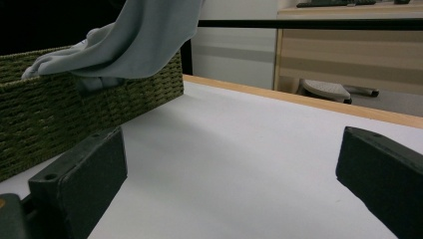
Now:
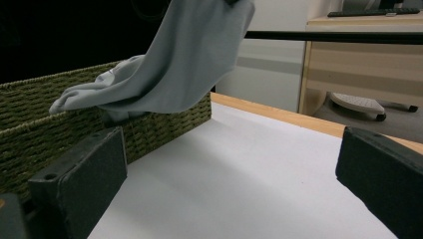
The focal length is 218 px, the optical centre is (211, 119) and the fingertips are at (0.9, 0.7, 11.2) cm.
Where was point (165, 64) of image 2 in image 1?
[134, 30]
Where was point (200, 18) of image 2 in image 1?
out of view
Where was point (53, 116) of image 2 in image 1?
[27, 79]
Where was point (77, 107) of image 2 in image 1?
[51, 72]
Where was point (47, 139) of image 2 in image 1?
[22, 102]
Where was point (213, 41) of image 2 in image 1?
[177, 9]
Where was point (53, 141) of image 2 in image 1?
[28, 104]
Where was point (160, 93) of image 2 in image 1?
[131, 57]
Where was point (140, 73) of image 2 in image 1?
[111, 36]
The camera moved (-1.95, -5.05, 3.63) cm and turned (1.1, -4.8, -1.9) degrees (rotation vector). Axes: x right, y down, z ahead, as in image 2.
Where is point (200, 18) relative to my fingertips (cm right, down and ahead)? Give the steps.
Match in image 1: out of view, so can't triangulate
Estimated depth ≈ 19.5 cm
Right of the camera = (x - centre x) × depth / focal length = (200 - 211) × 19.5 / 218 = -1.0 cm
Down from the camera = (y - centre y) × depth / focal length = (18 - 119) × 19.5 / 218 = -9.0 cm
From the fingertips = (right, down, depth) - fingertips = (-1.0, -9.0, 19.5) - (0.9, 0.7, 11.2) = (-1.9, -9.7, 8.3) cm
Would closing now pinch that exact spot? no
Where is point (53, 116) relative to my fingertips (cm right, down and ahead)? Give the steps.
Match in image 1: (27, 79)
Lens distortion: small
Corrected for the turn = (27, 79) rotated by (-1.1, 4.8, 1.9) degrees = (58, 80)
Shift in y = 80 - 116 = -36 px
Pixels from centre = 80 - 119 = -39 px
Depth = (focal length × move down - pixels from centre × move ahead) / shift = (218 × (-5.05) - (-39) × 3.63) / (-36) = (-1100.9 - (-141.57)) / (-36) = -959.33 / (-36) = 26.6 cm
Right of the camera ≈ -19.5 cm
Down from the camera ≈ -0.4 cm
From the fingertips = (right, down, depth) - fingertips = (-19.5, -0.4, 26.6) - (0.9, 0.7, 11.2) = (-20.4, -1.1, 15.4) cm
Would closing now pinch that exact spot? no
